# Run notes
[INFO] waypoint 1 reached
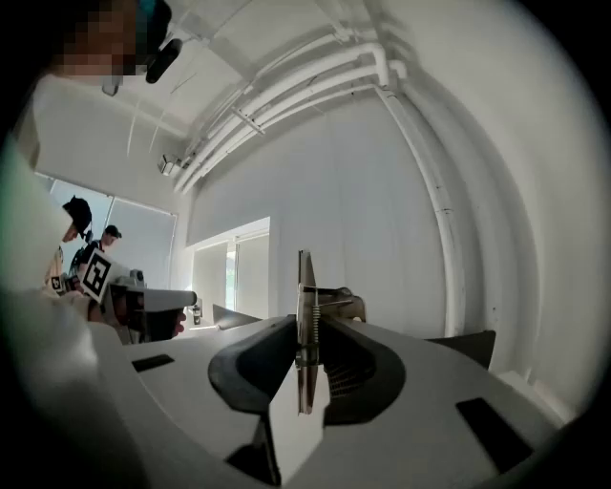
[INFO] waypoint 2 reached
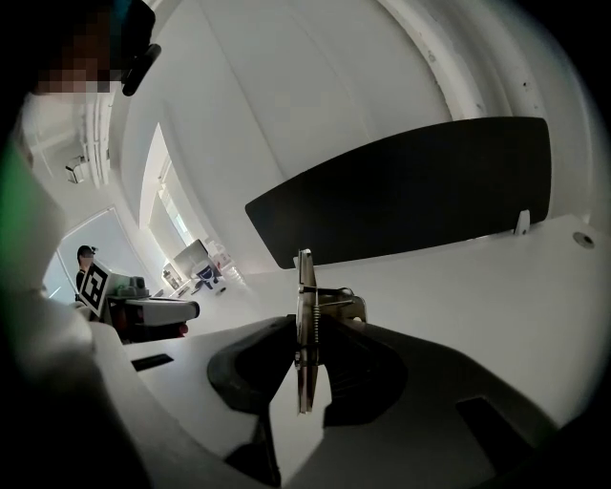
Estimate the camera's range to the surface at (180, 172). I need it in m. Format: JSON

{"estimate_m": 0.59}

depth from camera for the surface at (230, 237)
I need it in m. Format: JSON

{"estimate_m": 0.65}

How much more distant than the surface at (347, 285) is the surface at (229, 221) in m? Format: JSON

{"estimate_m": 0.29}

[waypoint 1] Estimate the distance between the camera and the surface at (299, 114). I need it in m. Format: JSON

{"estimate_m": 1.35}

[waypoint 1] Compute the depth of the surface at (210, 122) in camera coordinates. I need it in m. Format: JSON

{"estimate_m": 1.79}

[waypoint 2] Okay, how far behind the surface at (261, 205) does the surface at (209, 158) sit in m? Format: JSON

{"estimate_m": 0.11}

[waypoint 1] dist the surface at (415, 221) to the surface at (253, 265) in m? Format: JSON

{"estimate_m": 1.49}

